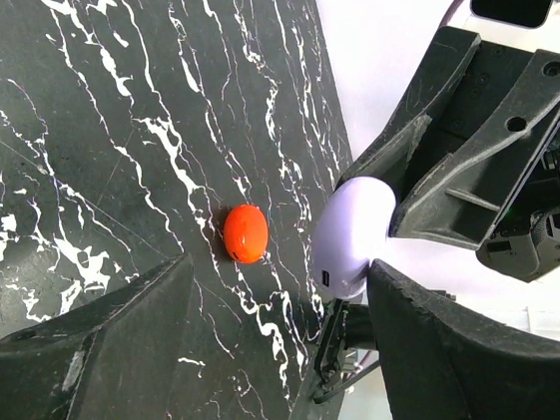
<question>Can you tell how far the point at [65, 139] is from the camera?
A. 9.3 centimetres
B. 20.2 centimetres</question>
<answer>B. 20.2 centimetres</answer>
<question>Along the camera's optical axis, how much farther is the point at [177, 23] than the point at [49, 178]?
A. 41.8 centimetres
B. 9.4 centimetres
C. 19.8 centimetres</question>
<answer>B. 9.4 centimetres</answer>
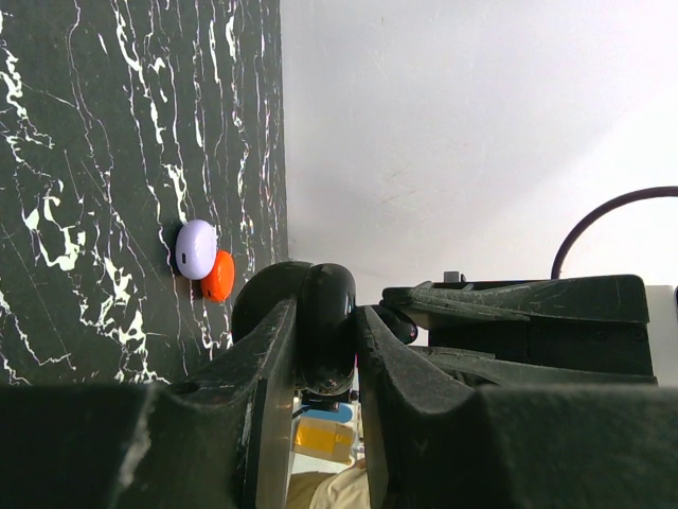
<question>Can you tell how far the point at [316, 66] is from the camera?
A. 24.9 centimetres
B. 40.9 centimetres
C. 15.1 centimetres
D. 67.3 centimetres</question>
<answer>D. 67.3 centimetres</answer>
<question>Along the camera's optical axis, how much farther is the point at [69, 339] than the point at [59, 486]?
A. 51.3 centimetres
B. 30.9 centimetres
C. 85.1 centimetres
D. 18.6 centimetres</question>
<answer>D. 18.6 centimetres</answer>
